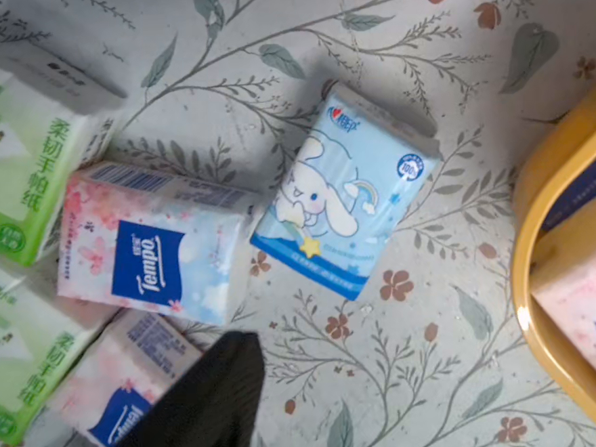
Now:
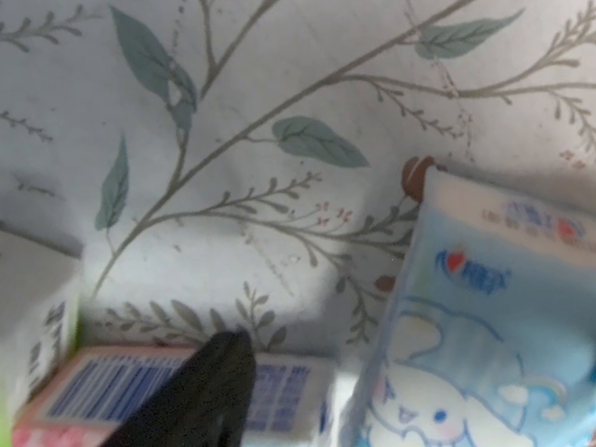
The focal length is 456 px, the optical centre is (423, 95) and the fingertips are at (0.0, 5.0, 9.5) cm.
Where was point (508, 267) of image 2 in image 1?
[360, 121]
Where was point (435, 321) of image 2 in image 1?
[321, 141]
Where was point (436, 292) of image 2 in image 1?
[324, 127]
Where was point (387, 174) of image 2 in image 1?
[314, 85]
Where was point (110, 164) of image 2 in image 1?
[163, 49]
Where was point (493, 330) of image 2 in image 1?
[347, 152]
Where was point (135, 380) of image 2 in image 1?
[141, 175]
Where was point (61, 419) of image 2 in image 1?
[98, 180]
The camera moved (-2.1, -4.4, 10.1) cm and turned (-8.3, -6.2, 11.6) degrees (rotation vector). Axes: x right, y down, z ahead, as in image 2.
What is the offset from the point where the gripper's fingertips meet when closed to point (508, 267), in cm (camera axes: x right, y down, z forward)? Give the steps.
Same point in image 1: (360, 121)
Lens distortion: small
With the camera's turn undone = (360, 121) rotated by (8.3, 6.2, -11.6) degrees = (409, 62)
Parallax in y = 62 - 267 = -205 px
Pixels from centre = 62 - 95 = -33 px
Depth = (focal length * move down - pixels from centre * move ahead) / parallax = (456 * (-4.4) - (-33) * 10.1) / (-205) = (-2006.4 - (-333.3)) / (-205) = -1673.1 / (-205) = 8.2 cm
Right of the camera ≈ 1.5 cm
Down from the camera ≈ 2.9 cm
Offset = (right, down, depth) - fingertips = (1.5, 2.9, 8.2) - (0.0, 5.0, 9.5) = (1.5, -2.1, -1.3) cm
If I closed now, would that point be between the fingertips? no
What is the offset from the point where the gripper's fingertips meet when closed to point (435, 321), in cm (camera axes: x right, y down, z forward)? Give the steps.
Same point in image 1: (321, 141)
Lens distortion: small
With the camera's turn undone = (321, 141) rotated by (8.3, 6.2, -11.6) degrees = (376, 89)
Parallax in y = 89 - 321 = -232 px
Pixels from centre = 89 - 95 = -6 px
Depth = (focal length * move down - pixels from centre * move ahead) / parallax = (456 * (-4.4) - (-6) * 10.1) / (-232) = (-2006.4 - (-60.6)) / (-232) = -1945.8 / (-232) = 8.4 cm
Right of the camera ≈ 0.2 cm
Down from the camera ≈ 3.9 cm
Offset = (right, down, depth) - fingertips = (0.2, 3.9, 8.4) - (0.0, 5.0, 9.5) = (0.2, -1.1, -1.1) cm
If I closed now, would that point be between the fingertips? maybe
